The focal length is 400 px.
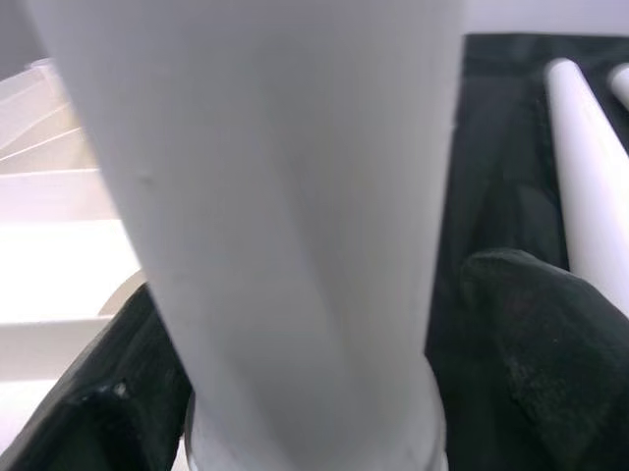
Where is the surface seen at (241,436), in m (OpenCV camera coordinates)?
(-0.012, 0.034, 0.066)

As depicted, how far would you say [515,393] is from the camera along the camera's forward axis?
7.1 centimetres

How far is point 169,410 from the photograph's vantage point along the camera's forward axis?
0.208 ft

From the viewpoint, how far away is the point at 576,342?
0.208 feet

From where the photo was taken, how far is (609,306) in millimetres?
66

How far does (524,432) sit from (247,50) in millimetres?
75

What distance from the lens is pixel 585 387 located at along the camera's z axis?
6.1 cm

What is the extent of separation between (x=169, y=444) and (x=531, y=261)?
0.075 metres

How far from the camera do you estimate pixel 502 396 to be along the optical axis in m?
0.072

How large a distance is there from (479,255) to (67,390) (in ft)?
0.265

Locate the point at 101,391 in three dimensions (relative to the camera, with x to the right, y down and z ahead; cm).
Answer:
(-3.0, 2.3, 5.6)

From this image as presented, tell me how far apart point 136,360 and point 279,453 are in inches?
1.08

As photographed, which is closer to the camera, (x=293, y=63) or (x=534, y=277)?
(x=293, y=63)

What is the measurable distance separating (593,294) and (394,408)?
3.9 centimetres

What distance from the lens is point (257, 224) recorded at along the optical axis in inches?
2.21

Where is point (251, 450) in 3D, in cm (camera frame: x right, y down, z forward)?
(-1.0, 3.7, 6.6)

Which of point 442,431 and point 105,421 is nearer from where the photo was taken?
point 105,421

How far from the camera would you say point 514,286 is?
7.5 cm

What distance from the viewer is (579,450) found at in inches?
2.40
